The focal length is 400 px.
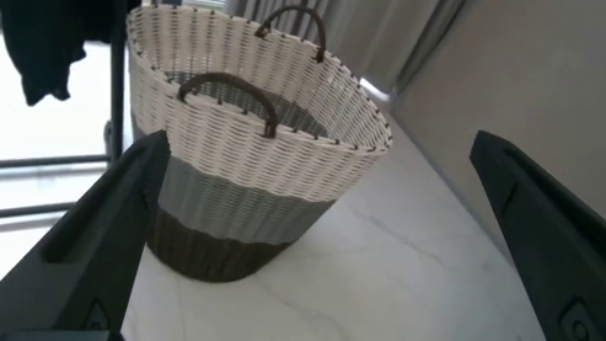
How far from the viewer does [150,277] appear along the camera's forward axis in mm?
864

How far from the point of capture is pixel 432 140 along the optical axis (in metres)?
1.57

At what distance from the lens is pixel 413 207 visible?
1324 millimetres

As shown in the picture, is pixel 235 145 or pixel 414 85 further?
pixel 414 85

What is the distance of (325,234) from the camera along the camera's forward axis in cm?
111.8

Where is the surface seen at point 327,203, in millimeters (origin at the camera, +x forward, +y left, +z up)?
(797, -47, -64)

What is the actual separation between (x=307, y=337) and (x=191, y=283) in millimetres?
282

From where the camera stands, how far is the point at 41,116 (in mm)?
1020

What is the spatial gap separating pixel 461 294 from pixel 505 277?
20.7cm

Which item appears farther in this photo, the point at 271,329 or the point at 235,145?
the point at 271,329

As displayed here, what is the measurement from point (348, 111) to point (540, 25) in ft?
2.86

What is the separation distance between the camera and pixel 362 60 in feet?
5.40

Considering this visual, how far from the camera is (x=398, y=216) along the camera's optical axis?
1.27 m

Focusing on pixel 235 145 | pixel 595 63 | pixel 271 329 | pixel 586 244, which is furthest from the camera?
pixel 595 63

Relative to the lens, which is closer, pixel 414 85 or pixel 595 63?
pixel 595 63

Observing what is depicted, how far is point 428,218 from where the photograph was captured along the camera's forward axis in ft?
4.29

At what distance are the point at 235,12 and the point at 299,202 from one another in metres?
0.83

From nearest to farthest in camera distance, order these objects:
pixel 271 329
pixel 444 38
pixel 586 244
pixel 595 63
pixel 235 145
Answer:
1. pixel 586 244
2. pixel 235 145
3. pixel 271 329
4. pixel 595 63
5. pixel 444 38

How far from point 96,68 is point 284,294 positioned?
0.93m

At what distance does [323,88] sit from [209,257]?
0.44 meters

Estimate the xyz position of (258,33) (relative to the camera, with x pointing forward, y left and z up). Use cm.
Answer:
(85.3, 9.9, 30.0)

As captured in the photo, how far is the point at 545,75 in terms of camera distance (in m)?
1.25

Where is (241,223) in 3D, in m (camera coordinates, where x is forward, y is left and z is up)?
(0.764, 0.120, -0.100)
